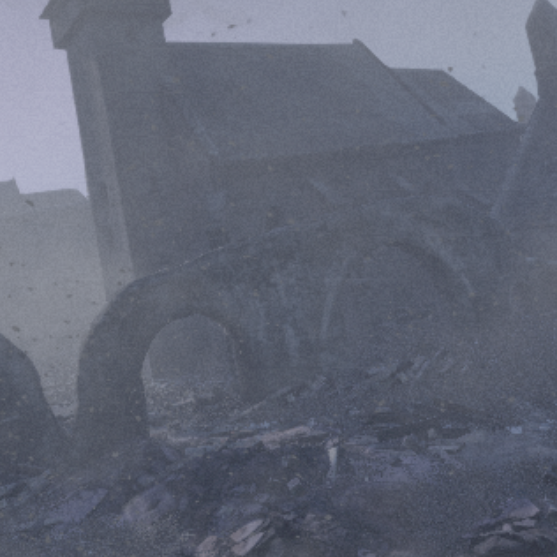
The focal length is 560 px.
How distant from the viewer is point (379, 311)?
77.4 ft

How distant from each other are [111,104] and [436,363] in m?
13.6

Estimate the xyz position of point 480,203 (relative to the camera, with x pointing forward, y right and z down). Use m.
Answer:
(26.02, 8.72, -3.52)

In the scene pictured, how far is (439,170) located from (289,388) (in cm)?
1497

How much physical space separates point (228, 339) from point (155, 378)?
369cm

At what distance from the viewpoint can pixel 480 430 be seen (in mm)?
12648

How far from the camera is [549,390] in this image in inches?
538

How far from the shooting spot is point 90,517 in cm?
1092

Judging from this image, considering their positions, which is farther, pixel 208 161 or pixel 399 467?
pixel 208 161

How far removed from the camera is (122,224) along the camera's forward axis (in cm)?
1998

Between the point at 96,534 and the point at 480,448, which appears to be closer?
the point at 96,534

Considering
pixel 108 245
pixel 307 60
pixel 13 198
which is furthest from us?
pixel 13 198

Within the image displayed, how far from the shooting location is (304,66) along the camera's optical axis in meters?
25.9

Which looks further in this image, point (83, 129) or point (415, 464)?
point (83, 129)

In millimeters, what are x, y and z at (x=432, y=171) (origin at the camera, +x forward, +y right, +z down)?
(25990, 6801, -4962)

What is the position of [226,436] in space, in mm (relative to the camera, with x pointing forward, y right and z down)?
(14617, -1363, 3684)

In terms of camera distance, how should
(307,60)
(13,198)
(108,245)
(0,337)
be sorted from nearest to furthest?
(0,337), (108,245), (307,60), (13,198)

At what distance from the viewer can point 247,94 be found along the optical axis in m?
22.5

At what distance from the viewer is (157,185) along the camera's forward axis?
20517mm

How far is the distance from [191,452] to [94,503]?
85.5 inches

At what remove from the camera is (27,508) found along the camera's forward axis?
37.5ft

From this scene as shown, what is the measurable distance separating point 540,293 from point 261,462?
14.3 meters

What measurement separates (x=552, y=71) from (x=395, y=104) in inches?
301
